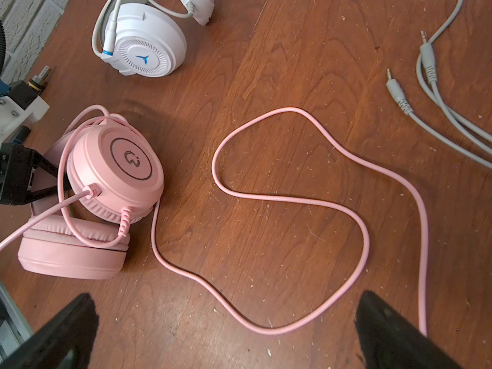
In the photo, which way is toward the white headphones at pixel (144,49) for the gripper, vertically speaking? Up.
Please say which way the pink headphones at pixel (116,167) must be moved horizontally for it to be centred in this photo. Right.
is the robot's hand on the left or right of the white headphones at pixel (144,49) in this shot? Right.
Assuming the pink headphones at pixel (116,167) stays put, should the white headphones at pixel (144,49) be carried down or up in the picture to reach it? Down.
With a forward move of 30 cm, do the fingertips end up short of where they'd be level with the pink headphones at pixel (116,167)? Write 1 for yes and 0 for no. 0
